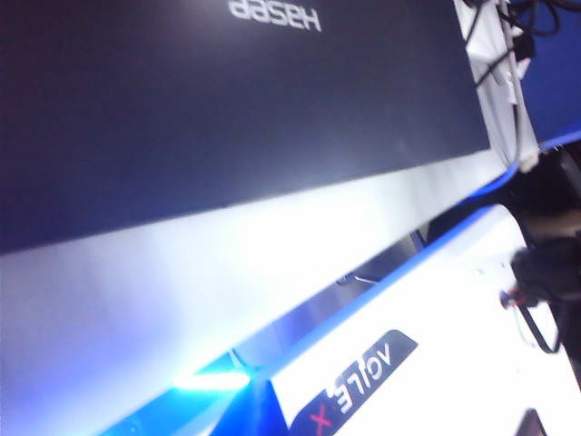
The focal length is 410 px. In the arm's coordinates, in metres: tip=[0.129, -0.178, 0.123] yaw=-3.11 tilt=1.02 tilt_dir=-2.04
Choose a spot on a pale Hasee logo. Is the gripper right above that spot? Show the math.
Pale Hasee logo: at (283, 18)
Spot straight below the gripper: (192, 378)
Gap right in the picture ~ 0.019 m
Gap up in the picture ~ 0.138 m
Picture right, in the arm's axes = (cos(yaw), sin(yaw)) = (cos(-3.11), sin(-3.11)) = (-1.000, -0.032)
Picture up, in the arm's axes = (-sin(yaw), cos(yaw)) = (0.032, -1.000)
Move = gap right * picture right + gap up * picture up = 0.019 * (-1.000, -0.032) + 0.138 * (0.032, -1.000) = (-0.015, -0.139) m
Goal = tip + move = (0.129, -0.178) + (-0.015, -0.139) = (0.114, -0.317) m
Distance to move = sqrt((-0.015)**2 + (-0.139)**2) = 0.140 m
Lined up (within 0.02 m)? 0.140 >= 0.02, so no
